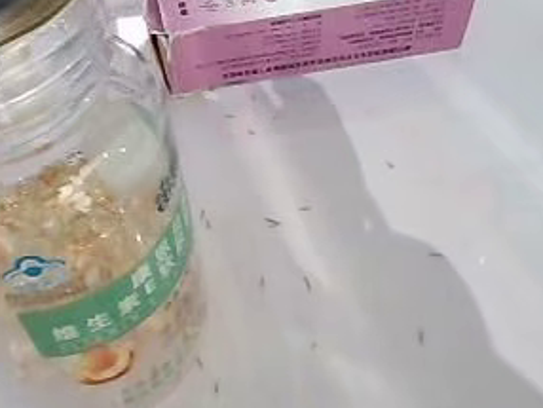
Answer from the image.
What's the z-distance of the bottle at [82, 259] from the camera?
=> 0.100 m
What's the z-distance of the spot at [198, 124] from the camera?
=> 0.200 m
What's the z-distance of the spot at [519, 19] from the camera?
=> 0.229 m
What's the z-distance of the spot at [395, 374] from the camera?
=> 0.147 m
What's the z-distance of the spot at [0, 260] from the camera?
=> 0.094 m
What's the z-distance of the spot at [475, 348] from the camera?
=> 0.151 m
